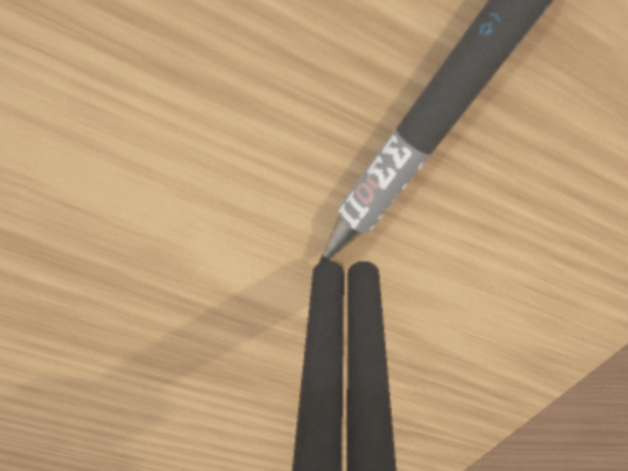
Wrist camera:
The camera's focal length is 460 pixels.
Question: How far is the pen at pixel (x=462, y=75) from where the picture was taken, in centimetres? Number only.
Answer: 8.8

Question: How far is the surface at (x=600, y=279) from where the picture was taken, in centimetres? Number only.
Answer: 13.2

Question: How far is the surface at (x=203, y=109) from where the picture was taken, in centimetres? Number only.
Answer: 10.6

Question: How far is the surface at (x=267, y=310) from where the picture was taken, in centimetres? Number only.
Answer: 14.6

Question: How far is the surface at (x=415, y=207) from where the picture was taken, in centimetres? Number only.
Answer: 12.0

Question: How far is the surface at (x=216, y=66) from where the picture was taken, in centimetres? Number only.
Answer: 10.0

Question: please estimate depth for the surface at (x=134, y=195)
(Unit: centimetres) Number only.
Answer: 12.2

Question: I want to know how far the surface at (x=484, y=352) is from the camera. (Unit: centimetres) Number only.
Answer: 15.4

